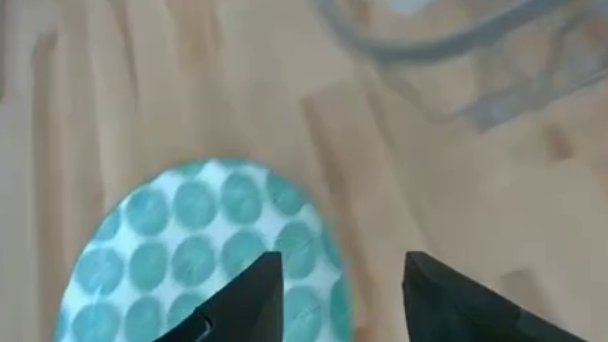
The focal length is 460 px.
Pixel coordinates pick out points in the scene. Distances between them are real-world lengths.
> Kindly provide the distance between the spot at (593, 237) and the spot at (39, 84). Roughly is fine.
0.47 m
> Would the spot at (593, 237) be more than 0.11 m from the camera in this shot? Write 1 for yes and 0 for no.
1
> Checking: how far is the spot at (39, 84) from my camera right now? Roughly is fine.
0.45 m
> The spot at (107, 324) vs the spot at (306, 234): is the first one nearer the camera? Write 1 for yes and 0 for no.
0
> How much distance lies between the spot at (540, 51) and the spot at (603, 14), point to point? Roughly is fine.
0.04 m
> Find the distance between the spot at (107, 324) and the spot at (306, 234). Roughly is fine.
0.15 m
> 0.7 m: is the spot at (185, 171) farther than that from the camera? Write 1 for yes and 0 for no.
0
